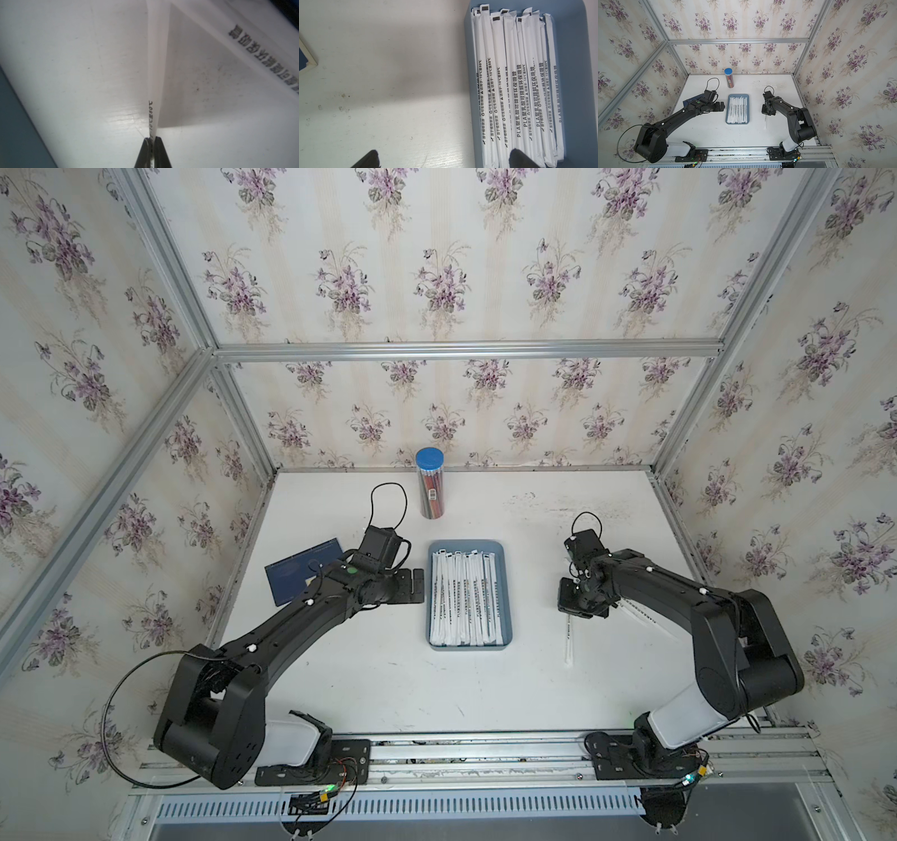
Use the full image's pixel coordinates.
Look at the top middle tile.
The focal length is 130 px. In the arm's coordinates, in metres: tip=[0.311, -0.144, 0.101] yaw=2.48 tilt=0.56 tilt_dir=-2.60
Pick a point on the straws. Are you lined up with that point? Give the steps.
Straws: at (516, 87)
Spot straight below the gripper: (433, 123)
Gap right in the picture ≈ 0.128 m
Gap up in the picture ≈ 0.047 m
Picture right, in the arm's axes = (cos(yaw), sin(yaw)) = (cos(2.48), sin(2.48)) = (-0.789, 0.614)
Picture up, in the arm's axes = (-sin(yaw), cos(yaw)) = (-0.614, -0.789)
Move = gap right × picture right + gap up × picture up = 0.128 × (-0.789, 0.614) + 0.047 × (-0.614, -0.789) = (-0.130, 0.042) m
Goal = tip + move = (0.311, -0.144) + (-0.130, 0.042) = (0.181, -0.102) m
Length of the move = √((-0.130)² + 0.042²) = 0.137 m
Lined up (within 0.02 m)? 0.137 ≥ 0.02, so no
